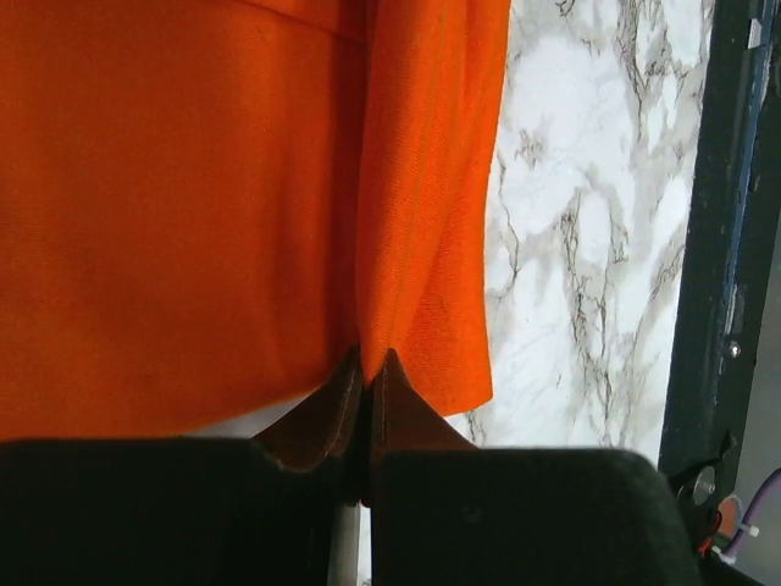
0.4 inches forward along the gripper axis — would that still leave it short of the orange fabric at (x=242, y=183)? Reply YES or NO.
YES
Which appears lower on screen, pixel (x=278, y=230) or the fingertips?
The fingertips
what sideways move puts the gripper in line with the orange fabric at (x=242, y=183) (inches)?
Left 1.4 inches
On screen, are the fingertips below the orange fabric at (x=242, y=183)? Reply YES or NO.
YES
